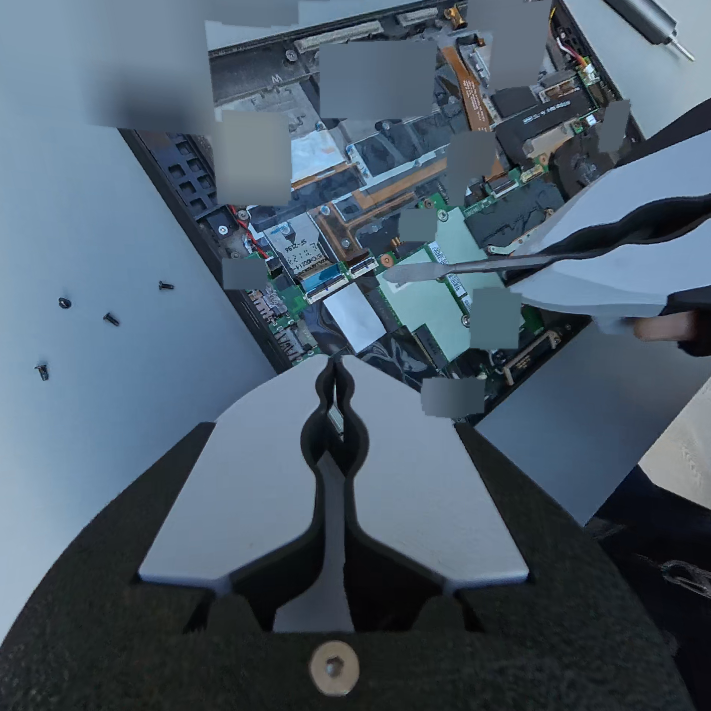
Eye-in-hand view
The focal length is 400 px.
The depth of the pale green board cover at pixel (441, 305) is 21.3cm.
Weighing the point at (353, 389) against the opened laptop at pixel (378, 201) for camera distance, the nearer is the point at (353, 389).
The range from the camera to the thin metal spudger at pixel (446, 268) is 19.1cm.
